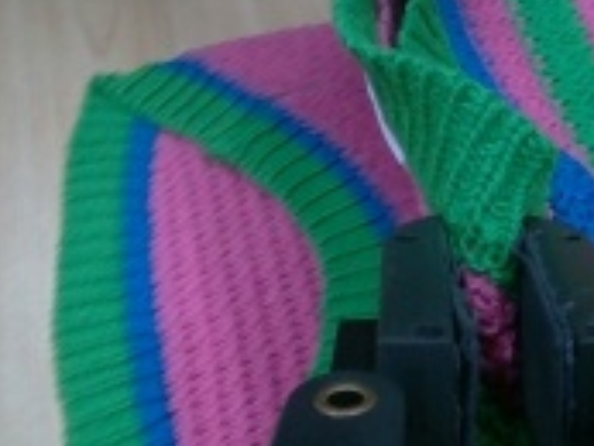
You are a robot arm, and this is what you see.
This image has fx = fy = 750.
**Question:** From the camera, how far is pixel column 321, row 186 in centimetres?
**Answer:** From the lens, pixel column 321, row 186 is about 19.6 centimeters away.

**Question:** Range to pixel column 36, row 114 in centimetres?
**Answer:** The image puts pixel column 36, row 114 at a depth of 22.9 centimeters.

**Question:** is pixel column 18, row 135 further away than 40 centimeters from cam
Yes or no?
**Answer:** no

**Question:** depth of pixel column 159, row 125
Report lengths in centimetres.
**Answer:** Seen from the camera, pixel column 159, row 125 lies at a depth of 21.8 centimeters.

